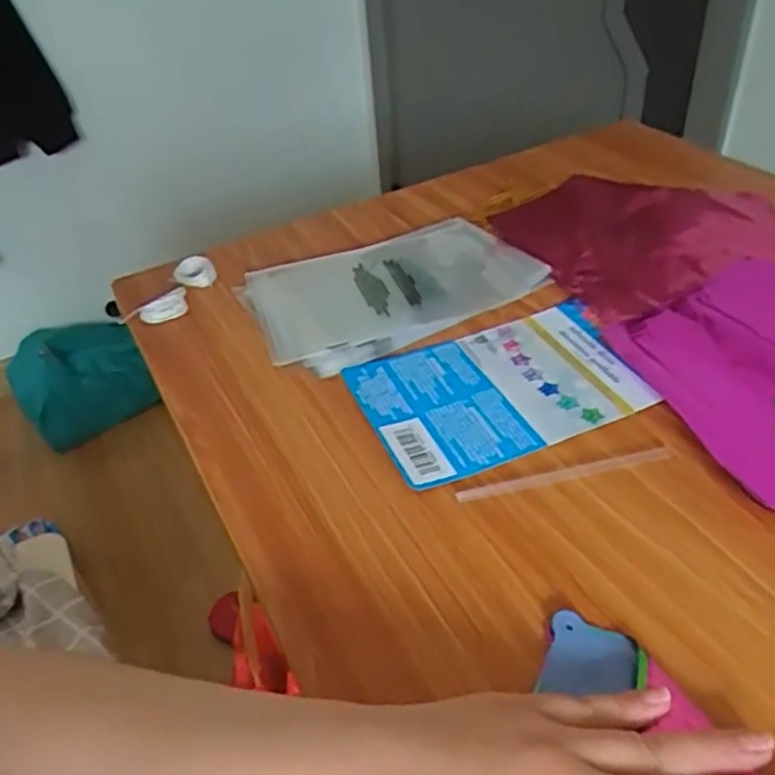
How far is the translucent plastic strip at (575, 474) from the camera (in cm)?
37.4
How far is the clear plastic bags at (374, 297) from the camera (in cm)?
52.6
